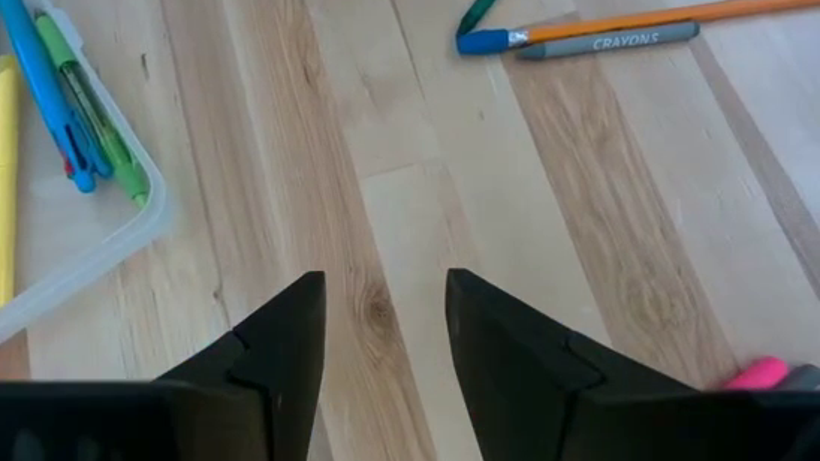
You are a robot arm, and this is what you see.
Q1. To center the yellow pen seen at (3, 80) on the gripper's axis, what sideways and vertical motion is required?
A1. Left: 18.7 cm; up: 3.4 cm

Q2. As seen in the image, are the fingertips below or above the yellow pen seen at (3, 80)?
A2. Below

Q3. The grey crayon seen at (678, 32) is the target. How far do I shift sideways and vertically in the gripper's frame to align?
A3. Right: 15.4 cm; up: 5.7 cm

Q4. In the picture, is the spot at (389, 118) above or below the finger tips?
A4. Above

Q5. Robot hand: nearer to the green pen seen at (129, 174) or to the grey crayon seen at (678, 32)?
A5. The green pen

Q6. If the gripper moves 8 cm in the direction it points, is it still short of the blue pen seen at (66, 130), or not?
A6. Yes

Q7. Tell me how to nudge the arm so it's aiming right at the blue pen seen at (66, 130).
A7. Left: 14.9 cm; up: 1.0 cm

